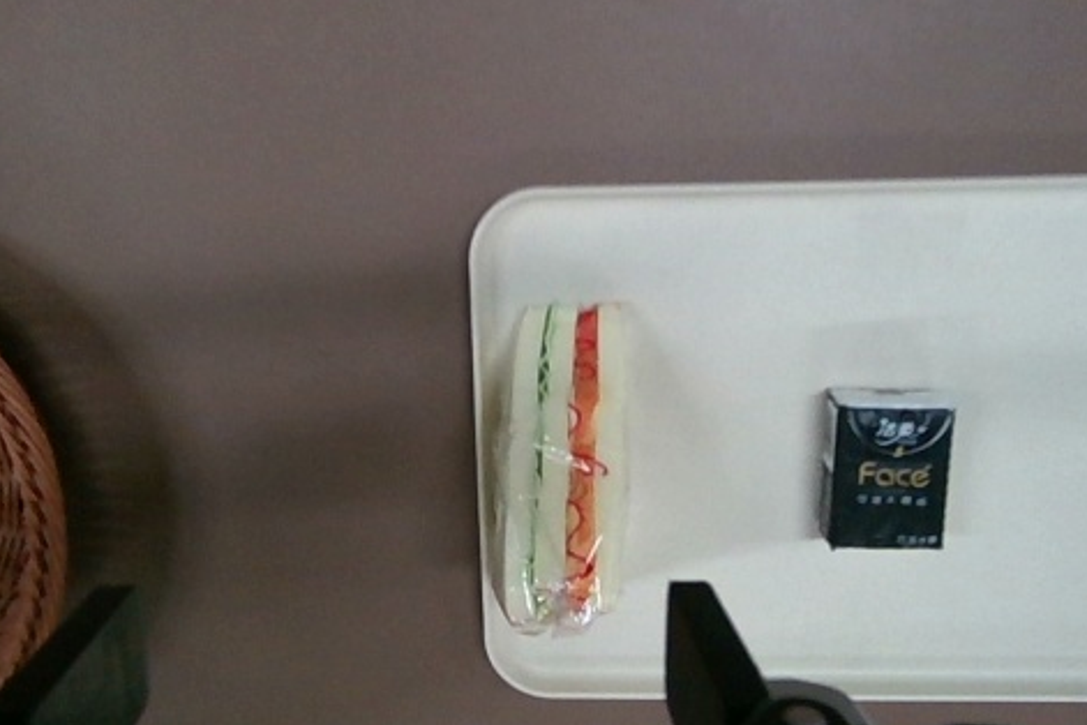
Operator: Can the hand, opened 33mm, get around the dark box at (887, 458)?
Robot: No.
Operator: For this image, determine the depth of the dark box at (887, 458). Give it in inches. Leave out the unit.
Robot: 16.3
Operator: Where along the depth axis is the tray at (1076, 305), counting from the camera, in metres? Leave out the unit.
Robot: 0.421
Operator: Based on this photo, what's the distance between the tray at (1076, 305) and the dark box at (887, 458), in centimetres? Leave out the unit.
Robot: 11.7
